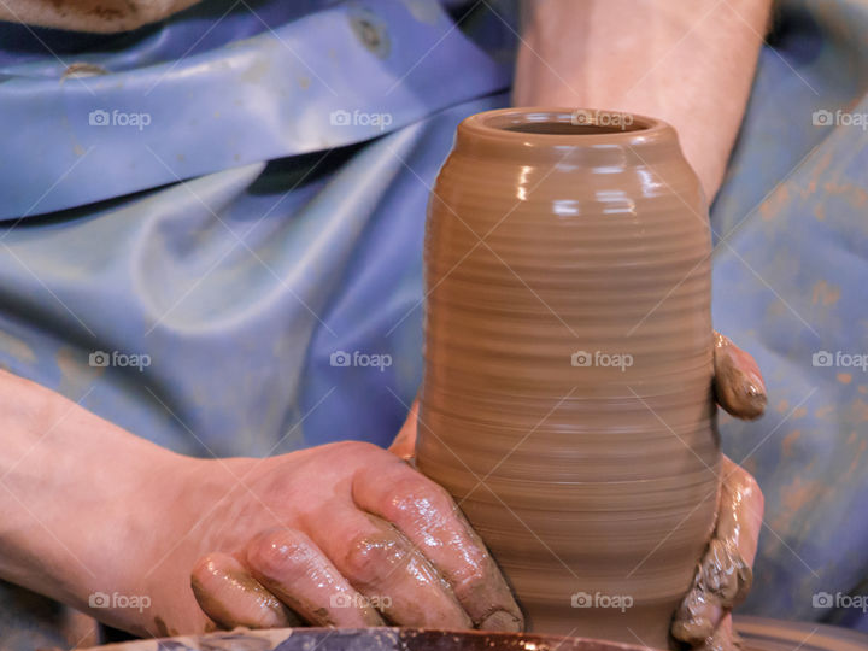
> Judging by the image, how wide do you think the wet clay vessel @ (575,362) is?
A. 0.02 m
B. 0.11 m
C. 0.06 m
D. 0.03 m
B
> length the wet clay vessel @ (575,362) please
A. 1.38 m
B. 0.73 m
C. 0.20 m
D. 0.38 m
C
